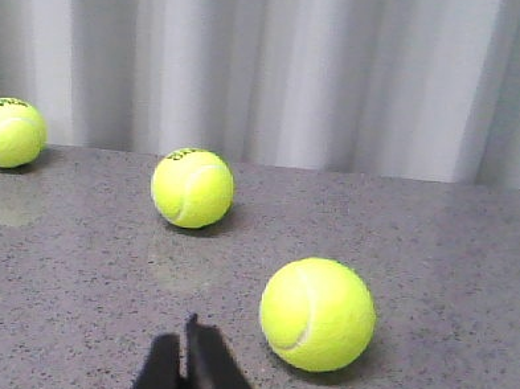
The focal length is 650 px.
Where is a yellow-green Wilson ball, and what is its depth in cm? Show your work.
Position in the image: (316, 307)
Edges: (260, 314), (375, 314)
Size in the image = 375 - 260 = 115 px
Actual size ~ 6.6 cm
Distance from the camera = focal length * actual size / size in the image = 650 * 6.6 / 115 = 37.3 cm
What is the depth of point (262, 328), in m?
0.394
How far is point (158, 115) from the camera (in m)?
0.698
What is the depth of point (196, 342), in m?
0.107
